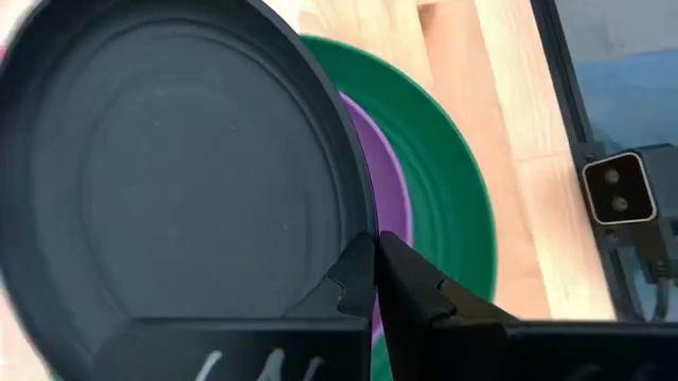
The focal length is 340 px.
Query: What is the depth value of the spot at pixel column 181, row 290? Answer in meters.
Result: 0.140 m
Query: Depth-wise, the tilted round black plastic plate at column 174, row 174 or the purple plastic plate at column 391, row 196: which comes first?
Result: The tilted round black plastic plate
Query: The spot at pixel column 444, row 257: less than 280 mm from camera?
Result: Yes
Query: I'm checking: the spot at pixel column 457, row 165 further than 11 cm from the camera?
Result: Yes
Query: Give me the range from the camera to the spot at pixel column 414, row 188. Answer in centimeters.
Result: 21.8 cm
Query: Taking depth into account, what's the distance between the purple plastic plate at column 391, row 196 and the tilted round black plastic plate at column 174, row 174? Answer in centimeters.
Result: 11.2 cm
